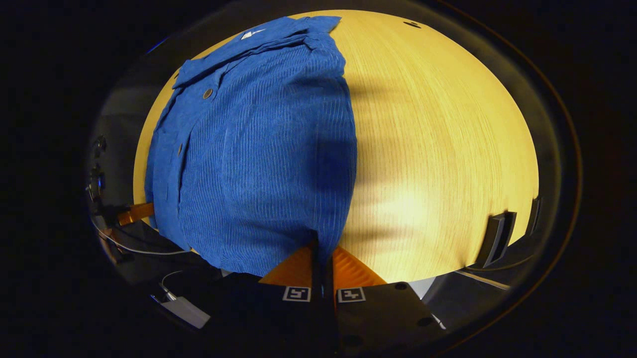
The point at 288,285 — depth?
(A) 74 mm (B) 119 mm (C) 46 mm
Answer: (A) 74 mm
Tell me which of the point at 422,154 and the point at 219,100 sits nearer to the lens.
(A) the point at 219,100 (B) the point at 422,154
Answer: (B) the point at 422,154
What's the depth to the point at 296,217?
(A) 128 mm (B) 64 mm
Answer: (A) 128 mm
